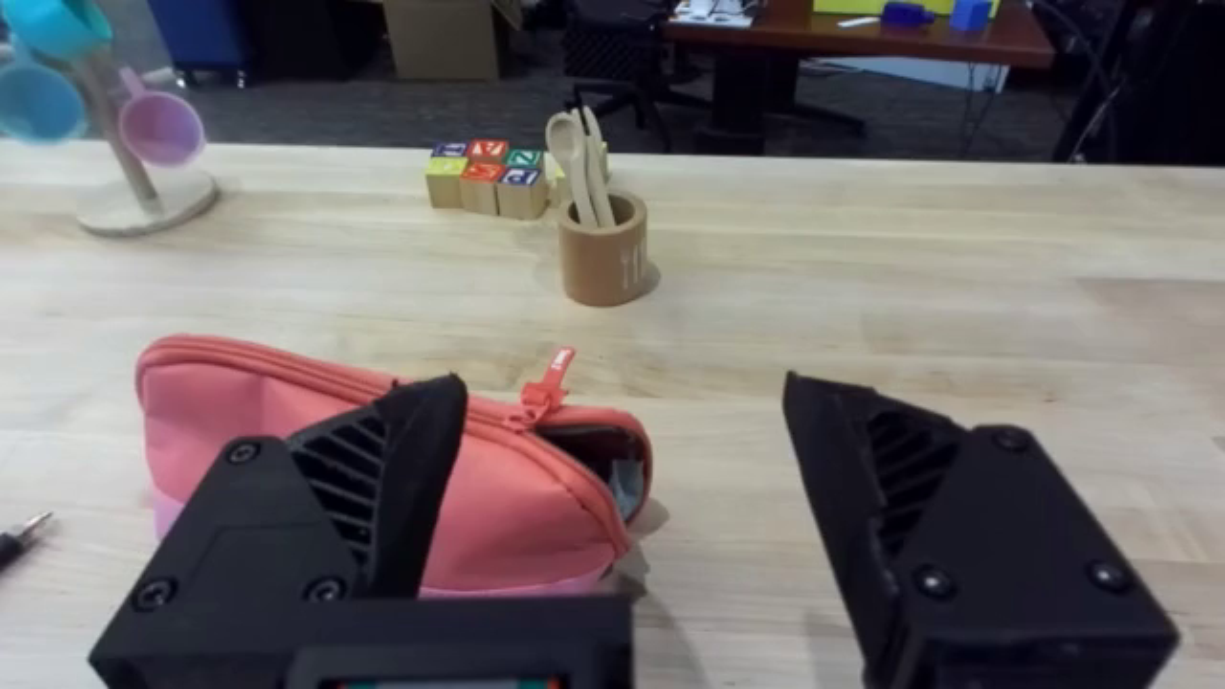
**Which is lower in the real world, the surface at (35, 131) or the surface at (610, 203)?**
The surface at (610, 203) is lower.

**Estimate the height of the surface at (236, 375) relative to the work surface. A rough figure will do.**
Its height is 9 cm.

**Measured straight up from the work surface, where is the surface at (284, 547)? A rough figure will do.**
It's 20 cm up.

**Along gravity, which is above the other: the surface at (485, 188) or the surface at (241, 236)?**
It's the surface at (485, 188).

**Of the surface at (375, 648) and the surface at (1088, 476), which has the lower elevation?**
It's the surface at (1088, 476).

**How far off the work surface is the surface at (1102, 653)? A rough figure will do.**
Its height is 21 cm.

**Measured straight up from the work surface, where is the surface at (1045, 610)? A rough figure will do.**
It's 21 cm up.

